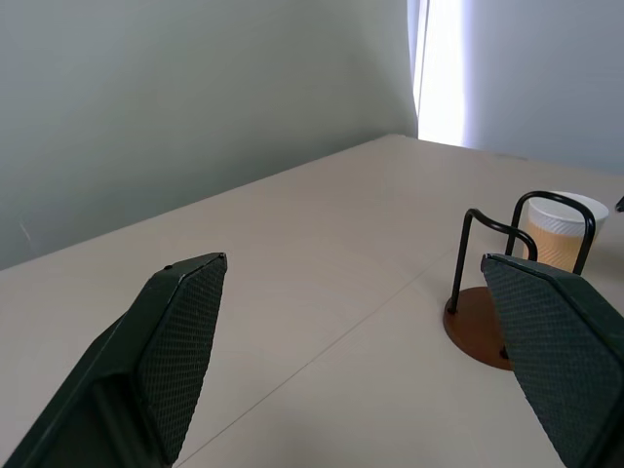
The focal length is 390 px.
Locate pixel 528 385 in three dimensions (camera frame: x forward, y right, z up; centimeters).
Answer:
(8.3, 4.7, -3.3)

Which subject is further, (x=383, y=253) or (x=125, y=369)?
(x=383, y=253)

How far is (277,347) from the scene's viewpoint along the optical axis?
35.0 centimetres

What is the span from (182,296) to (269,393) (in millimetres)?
262

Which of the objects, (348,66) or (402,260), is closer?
(402,260)

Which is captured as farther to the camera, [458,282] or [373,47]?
[373,47]

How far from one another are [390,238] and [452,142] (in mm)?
586

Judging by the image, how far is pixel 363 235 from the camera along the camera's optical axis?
513 mm

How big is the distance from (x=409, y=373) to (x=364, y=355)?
4.1 centimetres

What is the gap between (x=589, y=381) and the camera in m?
0.06

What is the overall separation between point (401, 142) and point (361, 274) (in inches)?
21.82

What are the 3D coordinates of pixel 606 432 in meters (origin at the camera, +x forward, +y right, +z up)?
(0.062, 0.048, -0.032)

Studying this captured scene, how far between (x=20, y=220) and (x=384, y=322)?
1.719 feet

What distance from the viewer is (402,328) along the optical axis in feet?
1.18

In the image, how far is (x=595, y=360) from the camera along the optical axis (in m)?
0.06

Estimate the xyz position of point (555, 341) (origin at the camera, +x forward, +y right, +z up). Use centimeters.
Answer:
(7.3, 4.7, -2.0)

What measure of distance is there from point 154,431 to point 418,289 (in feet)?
1.21

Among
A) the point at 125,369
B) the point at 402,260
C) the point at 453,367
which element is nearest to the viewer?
the point at 125,369

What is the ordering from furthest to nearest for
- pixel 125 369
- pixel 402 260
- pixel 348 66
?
pixel 348 66, pixel 402 260, pixel 125 369

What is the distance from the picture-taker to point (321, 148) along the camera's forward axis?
86.4 centimetres

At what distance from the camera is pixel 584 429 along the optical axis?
65 mm

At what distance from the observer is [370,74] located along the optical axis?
892 mm

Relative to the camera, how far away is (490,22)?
0.84 meters
